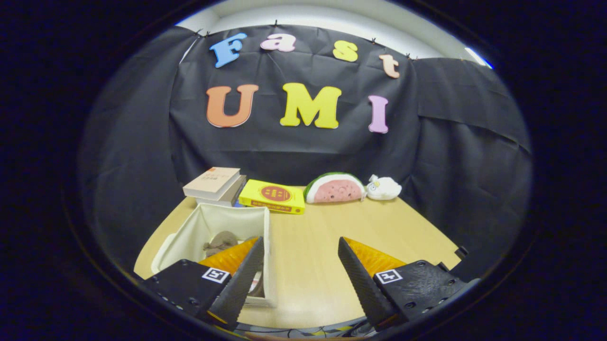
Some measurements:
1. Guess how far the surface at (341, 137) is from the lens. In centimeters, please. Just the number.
91.3
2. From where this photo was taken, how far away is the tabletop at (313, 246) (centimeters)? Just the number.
41.2
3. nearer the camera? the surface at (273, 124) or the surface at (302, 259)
surface at (302, 259)
